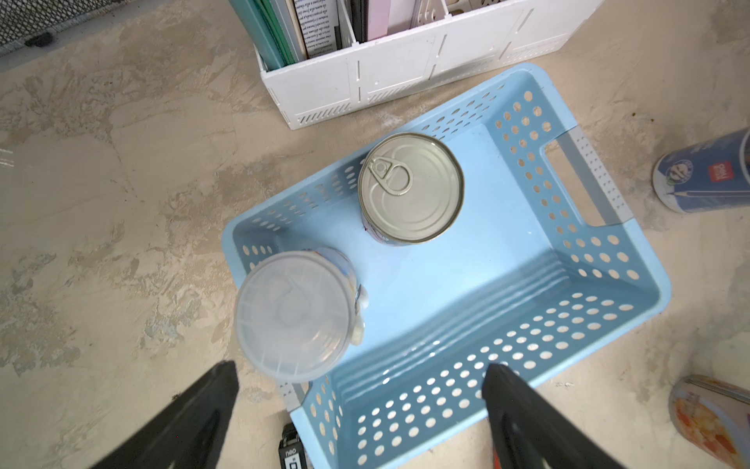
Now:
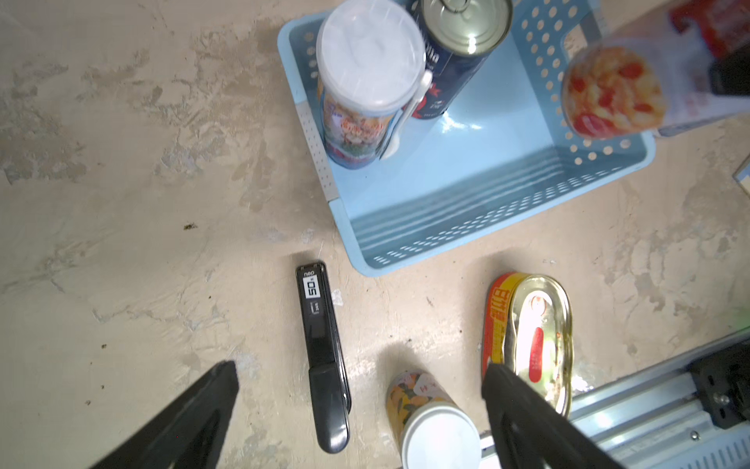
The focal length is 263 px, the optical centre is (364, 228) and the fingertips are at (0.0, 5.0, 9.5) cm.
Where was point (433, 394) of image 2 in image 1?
out of view
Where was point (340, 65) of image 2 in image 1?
[261, 338]
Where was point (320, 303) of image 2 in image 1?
out of view
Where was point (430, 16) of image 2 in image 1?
[371, 204]
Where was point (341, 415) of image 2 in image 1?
out of view
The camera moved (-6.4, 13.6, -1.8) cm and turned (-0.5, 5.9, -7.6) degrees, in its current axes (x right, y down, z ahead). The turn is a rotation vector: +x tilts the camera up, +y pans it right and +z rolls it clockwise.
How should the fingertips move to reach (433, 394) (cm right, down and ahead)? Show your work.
Match in image 1: out of view, so can't triangulate
Depth by eye ≈ 23.6 cm
Right of the camera ≈ 6.3 cm
Down from the camera ≈ 14.0 cm
Offset = (right, down, depth) − fingertips = (6.3, 14.0, 23.6) − (0.0, 5.0, 9.5) = (6.3, 9.0, 14.1) cm
Between the fingers? no
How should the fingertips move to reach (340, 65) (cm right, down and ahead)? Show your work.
Match in image 1: (261, 338)
Lens distortion: small
Without the rotation = (261, 338) rotated by (0.5, -5.9, 7.6) degrees = (214, 324)
Disparity in y = 324 − 65 = 259 px
Pixels from centre = 324 − 228 = 96 px
Depth = (focal length × move down − pixels from centre × move ahead) / disparity = (263 × 13.6 − 96 × (-1.8)) / 259 = (3576.8 − (-172.8)) / 259 = 3749.6 / 259 = 14.5 cm
Right of the camera ≈ -1.3 cm
Down from the camera ≈ -8.4 cm
Offset = (right, down, depth) − fingertips = (-1.3, -8.4, 14.5) − (0.0, 5.0, 9.5) = (-1.3, -13.4, 5.0) cm
Between the fingers? no
